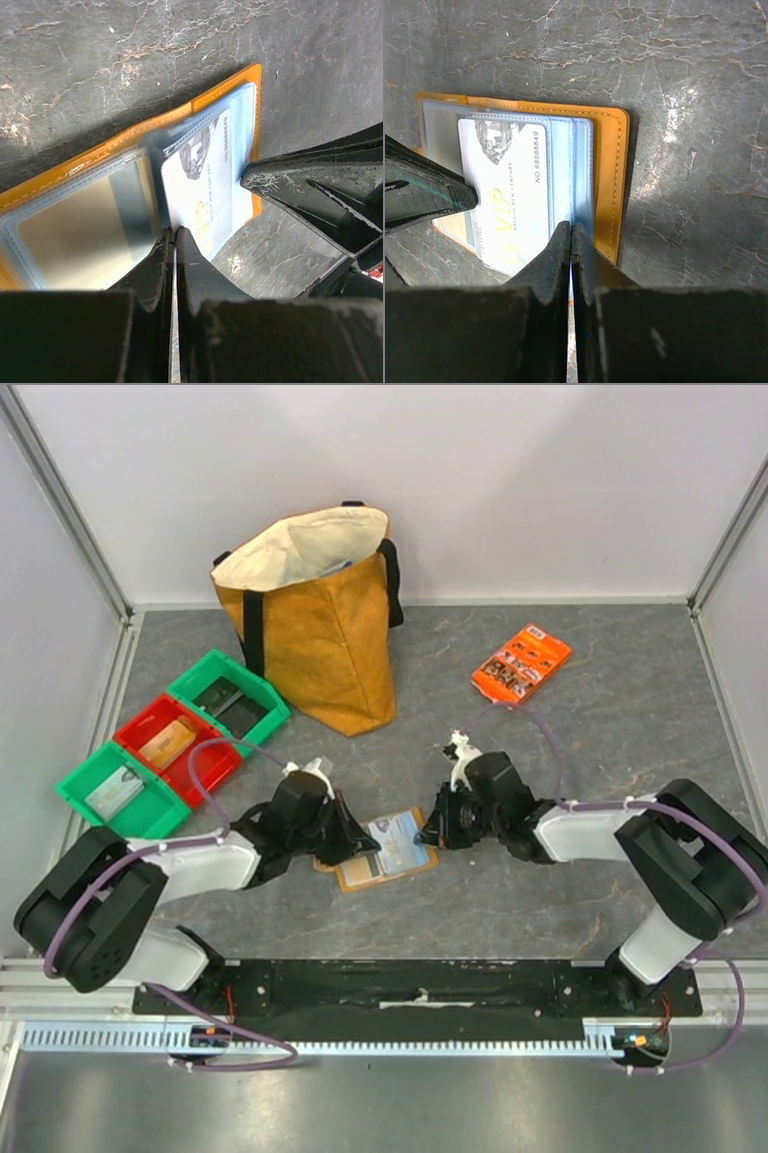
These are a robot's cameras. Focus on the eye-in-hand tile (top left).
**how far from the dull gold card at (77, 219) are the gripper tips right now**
The distance from the fingertips to the dull gold card at (77, 219) is 48 millimetres.

